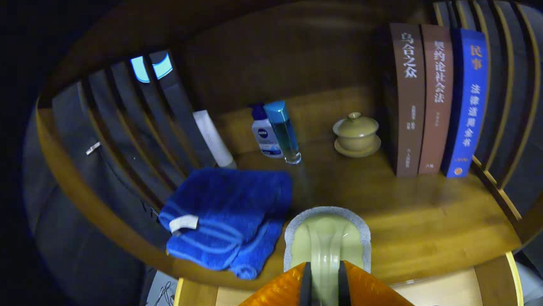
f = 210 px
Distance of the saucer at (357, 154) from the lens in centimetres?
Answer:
35.3
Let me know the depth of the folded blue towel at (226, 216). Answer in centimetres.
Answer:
25.1
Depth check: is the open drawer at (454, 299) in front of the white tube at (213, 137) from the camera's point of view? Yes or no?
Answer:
yes
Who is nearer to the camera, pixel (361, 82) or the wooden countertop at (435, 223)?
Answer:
wooden countertop at (435, 223)
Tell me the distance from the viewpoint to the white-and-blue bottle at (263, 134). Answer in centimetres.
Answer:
42.4
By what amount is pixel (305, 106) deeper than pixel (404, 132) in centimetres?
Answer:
18.7
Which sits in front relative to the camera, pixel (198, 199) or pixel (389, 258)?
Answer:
pixel (389, 258)
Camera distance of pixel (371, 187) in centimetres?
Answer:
29.0
